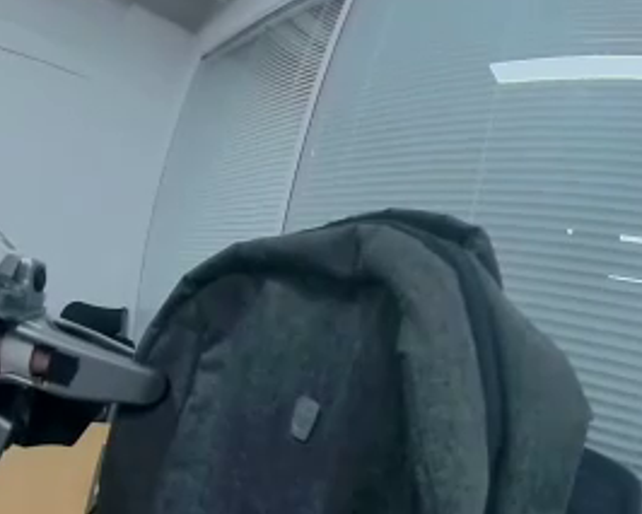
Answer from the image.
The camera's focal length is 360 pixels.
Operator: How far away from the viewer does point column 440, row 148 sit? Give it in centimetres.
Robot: Depth: 75.6 centimetres.
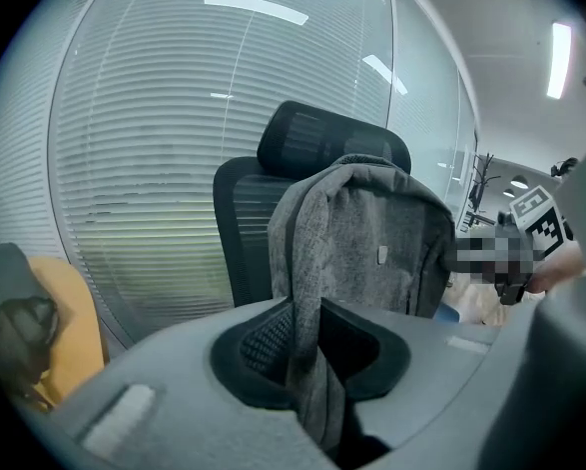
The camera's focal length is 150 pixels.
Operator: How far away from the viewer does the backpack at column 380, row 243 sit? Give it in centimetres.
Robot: Depth: 14.6 centimetres.
